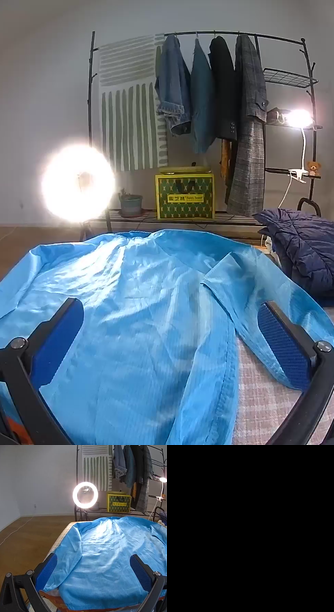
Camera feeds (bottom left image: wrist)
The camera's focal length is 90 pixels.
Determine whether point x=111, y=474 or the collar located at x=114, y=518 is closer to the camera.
the collar located at x=114, y=518
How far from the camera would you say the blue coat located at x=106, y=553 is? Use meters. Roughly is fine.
about 0.42 meters
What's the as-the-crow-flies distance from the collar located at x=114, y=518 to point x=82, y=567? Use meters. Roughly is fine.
about 0.55 meters
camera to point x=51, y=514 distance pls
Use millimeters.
about 1980 millimeters
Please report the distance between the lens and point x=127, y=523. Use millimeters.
about 649 millimeters
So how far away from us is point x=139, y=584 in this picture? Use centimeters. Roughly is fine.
about 23 centimeters
